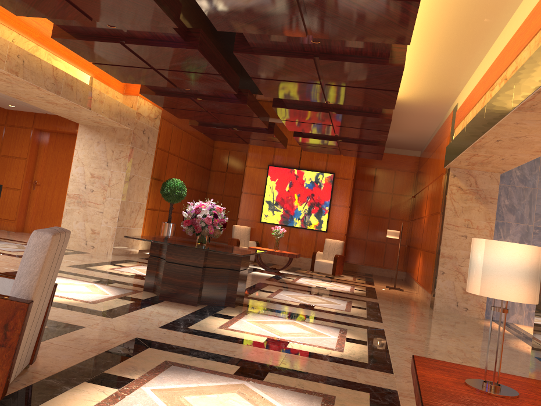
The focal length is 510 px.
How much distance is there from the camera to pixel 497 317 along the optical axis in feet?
32.0

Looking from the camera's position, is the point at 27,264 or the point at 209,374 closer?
the point at 27,264

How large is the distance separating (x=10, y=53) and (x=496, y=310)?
712 centimetres

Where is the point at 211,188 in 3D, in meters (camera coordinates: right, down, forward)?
(-2.05, -0.50, 17.92)

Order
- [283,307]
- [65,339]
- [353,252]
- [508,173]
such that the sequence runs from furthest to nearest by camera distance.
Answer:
[353,252] > [508,173] > [283,307] > [65,339]

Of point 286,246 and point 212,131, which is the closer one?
point 212,131

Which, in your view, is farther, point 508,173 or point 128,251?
point 128,251

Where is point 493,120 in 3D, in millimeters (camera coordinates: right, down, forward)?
(2720, -1003, 6256)

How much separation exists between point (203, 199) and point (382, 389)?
548 inches

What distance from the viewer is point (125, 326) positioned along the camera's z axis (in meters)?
5.04

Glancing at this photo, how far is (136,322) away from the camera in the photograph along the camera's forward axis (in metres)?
5.25

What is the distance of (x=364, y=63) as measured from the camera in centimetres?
626

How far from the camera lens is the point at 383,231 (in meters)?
16.8

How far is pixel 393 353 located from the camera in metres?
5.59

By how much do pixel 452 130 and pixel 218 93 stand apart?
4692 mm

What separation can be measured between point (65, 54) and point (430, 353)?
24.8ft

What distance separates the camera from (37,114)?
13053 millimetres

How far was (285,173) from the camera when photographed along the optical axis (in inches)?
598

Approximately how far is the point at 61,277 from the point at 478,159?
6775mm

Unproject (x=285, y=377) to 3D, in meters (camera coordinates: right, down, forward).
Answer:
(0.11, 1.38, 4.15)

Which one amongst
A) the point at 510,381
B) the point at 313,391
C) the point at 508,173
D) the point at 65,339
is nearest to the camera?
the point at 510,381

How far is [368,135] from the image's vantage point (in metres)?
10.8

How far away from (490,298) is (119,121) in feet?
26.4
